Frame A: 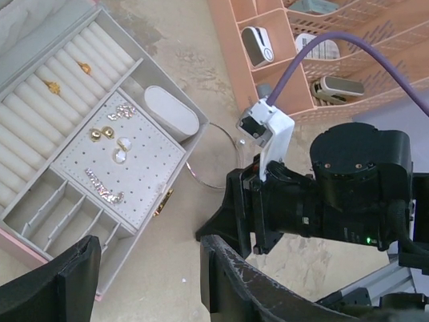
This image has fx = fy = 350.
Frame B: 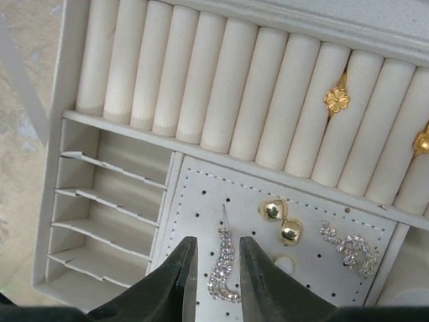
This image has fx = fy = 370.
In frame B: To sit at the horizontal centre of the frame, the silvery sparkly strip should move left.
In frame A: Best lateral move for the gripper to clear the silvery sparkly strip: right.
